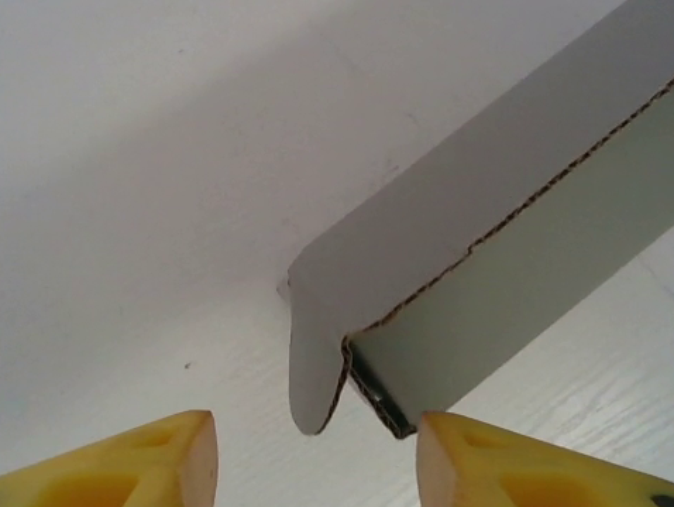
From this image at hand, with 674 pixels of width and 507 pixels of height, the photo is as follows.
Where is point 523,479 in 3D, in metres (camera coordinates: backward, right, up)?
(-0.073, 0.024, -0.029)

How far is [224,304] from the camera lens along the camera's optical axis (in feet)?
0.709

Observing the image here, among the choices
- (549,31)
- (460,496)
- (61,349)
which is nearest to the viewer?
(460,496)

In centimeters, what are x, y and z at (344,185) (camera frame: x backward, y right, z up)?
(-22.4, 0.3, 2.8)

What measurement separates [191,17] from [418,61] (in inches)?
3.83

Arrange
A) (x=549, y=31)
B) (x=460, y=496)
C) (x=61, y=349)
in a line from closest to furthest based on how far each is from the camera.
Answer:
(x=460, y=496) → (x=61, y=349) → (x=549, y=31)

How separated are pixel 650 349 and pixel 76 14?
0.896 ft

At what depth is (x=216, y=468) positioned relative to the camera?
0.313ft

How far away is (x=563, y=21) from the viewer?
0.784ft

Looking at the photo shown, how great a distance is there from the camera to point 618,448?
0.224m

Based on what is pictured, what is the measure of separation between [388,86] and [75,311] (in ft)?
0.508

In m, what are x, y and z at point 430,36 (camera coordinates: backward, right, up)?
(-0.233, 0.040, 0.093)

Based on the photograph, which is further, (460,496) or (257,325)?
(257,325)

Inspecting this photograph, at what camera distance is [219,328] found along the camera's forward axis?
8.47 inches

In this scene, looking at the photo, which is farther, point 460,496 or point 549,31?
point 549,31

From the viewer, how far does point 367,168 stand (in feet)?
0.741

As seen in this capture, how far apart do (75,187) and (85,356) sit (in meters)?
0.067

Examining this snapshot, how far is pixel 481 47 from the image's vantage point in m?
0.235

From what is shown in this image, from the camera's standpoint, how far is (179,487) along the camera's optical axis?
0.071 metres

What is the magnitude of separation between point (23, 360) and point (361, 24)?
7.54 inches

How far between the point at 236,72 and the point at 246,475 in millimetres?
159

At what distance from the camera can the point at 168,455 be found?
74mm

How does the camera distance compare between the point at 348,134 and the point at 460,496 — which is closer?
the point at 460,496
